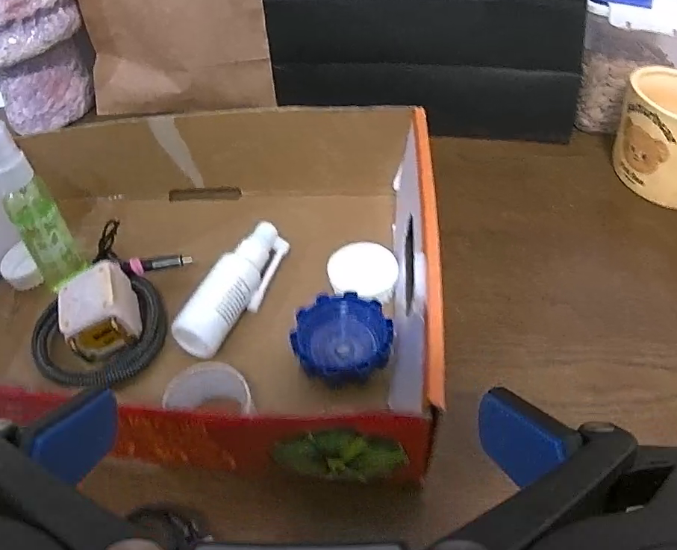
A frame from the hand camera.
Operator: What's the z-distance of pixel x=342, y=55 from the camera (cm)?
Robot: ~42.1 centimetres
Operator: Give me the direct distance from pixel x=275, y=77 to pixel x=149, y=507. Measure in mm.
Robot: ~350 millimetres
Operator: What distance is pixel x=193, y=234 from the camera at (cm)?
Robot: ~38.7 centimetres
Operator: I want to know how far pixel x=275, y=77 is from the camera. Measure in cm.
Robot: ~44.5 centimetres
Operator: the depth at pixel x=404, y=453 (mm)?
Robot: ~217 millimetres
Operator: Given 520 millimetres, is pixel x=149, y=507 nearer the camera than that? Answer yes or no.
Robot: yes
